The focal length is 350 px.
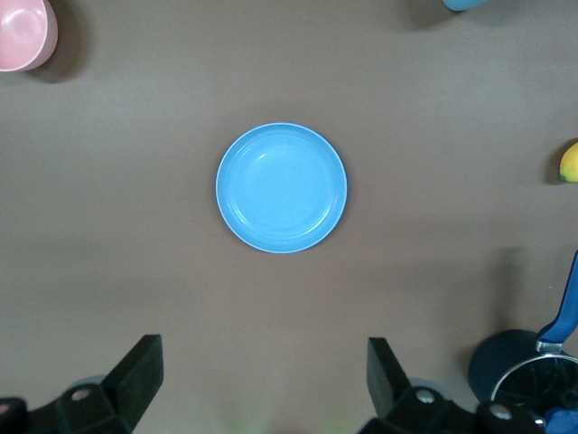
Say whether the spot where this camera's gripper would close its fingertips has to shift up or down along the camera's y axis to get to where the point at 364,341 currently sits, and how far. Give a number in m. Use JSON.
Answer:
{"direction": "down", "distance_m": 0.154}

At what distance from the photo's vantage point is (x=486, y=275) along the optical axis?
22.73 inches

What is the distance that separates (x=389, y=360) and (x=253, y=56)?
1.618 ft

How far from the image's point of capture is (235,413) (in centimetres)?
64.0

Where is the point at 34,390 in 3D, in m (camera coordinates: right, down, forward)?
(-0.472, 0.316, 0.637)

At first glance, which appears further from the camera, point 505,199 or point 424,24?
point 505,199

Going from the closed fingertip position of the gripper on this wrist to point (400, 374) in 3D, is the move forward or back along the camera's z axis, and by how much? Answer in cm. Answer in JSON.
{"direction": "back", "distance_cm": 4.6}

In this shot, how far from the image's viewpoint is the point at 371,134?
1.753 feet

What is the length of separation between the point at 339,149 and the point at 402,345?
1.165 feet

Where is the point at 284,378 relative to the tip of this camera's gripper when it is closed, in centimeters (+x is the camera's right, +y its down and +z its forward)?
(-0.2, 22.6, 45.9)

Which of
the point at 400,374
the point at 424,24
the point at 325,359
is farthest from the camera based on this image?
the point at 325,359

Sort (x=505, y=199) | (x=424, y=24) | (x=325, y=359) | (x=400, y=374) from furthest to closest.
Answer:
(x=325, y=359)
(x=505, y=199)
(x=424, y=24)
(x=400, y=374)

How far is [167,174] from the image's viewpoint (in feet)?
1.810

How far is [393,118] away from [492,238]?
0.254 metres

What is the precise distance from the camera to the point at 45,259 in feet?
1.917

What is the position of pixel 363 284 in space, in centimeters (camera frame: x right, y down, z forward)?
(12.1, 11.0, 58.4)

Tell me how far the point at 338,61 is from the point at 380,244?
0.949 feet

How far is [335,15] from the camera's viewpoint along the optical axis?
50.1 cm

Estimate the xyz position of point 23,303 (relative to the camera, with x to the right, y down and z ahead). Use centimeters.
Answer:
(-46.5, 14.8, 60.2)

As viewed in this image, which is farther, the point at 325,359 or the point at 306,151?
the point at 325,359

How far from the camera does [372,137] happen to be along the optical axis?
21.09 inches

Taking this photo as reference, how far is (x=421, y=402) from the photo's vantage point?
0.331 feet

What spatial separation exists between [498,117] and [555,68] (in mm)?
103

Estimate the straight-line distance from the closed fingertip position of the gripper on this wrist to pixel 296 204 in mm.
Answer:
398

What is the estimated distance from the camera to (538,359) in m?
0.520

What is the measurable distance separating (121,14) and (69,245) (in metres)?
0.372
